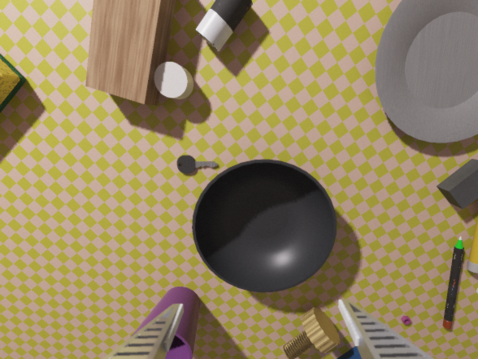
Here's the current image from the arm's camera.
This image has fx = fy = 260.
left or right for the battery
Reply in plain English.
It's left for the battery.

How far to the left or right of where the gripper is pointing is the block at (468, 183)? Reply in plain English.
21.6 centimeters right or so.

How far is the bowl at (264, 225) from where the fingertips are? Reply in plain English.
15.1 centimeters from the fingertips.

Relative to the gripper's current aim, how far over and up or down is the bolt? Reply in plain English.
The offset is 6.5 centimeters right and 13.0 centimeters down.

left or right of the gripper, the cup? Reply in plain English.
Left for the cup.

